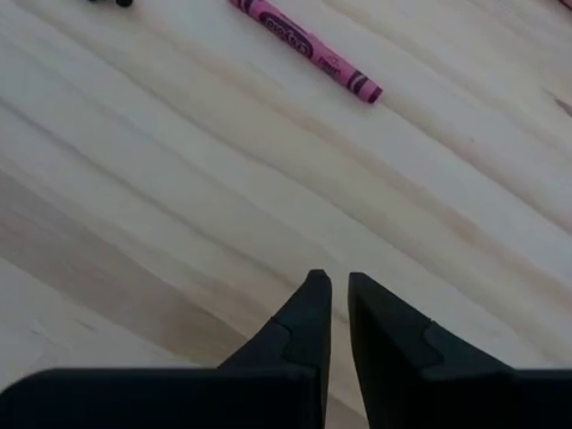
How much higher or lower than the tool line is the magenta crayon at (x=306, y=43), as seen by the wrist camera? up: 6.7 centimeters
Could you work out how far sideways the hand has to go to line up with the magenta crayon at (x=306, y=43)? left: 1.1 centimeters
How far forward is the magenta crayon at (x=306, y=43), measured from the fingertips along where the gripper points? 9.1 centimeters
